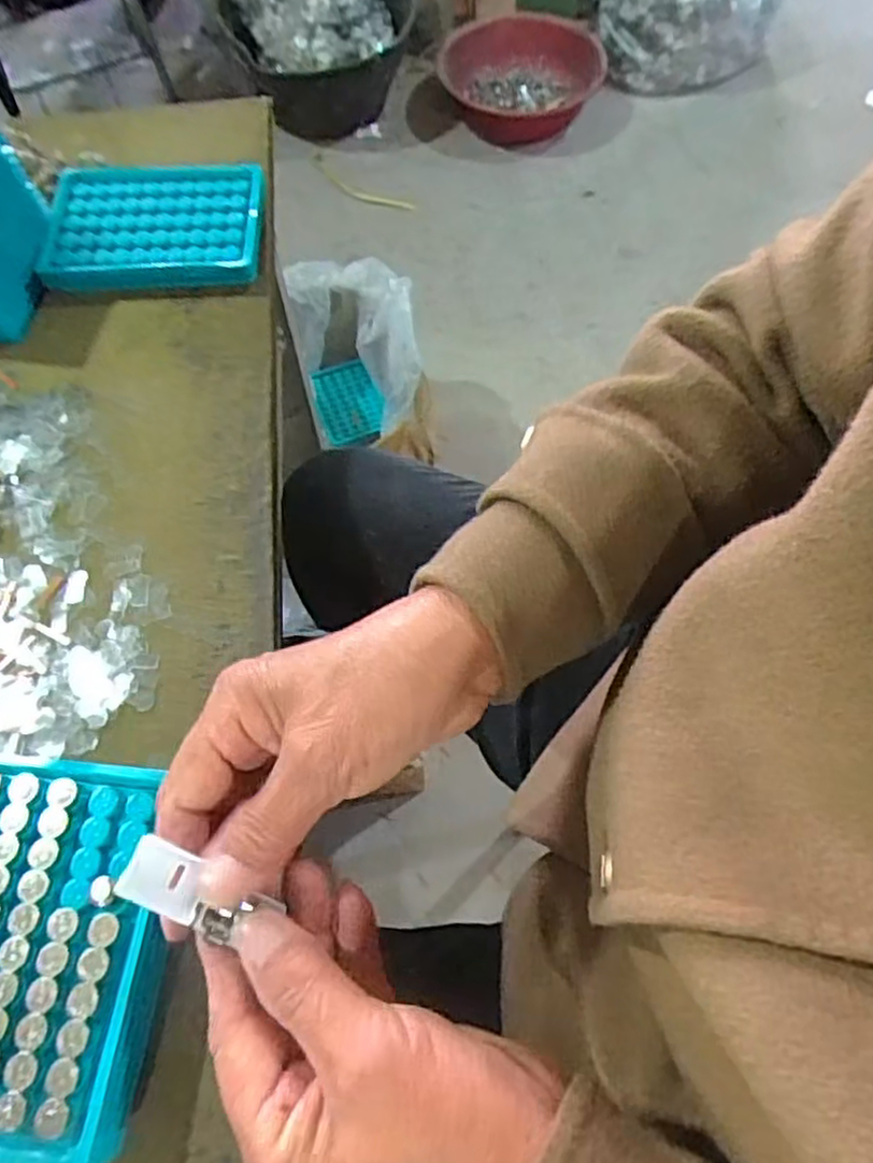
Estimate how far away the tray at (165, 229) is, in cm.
47.7
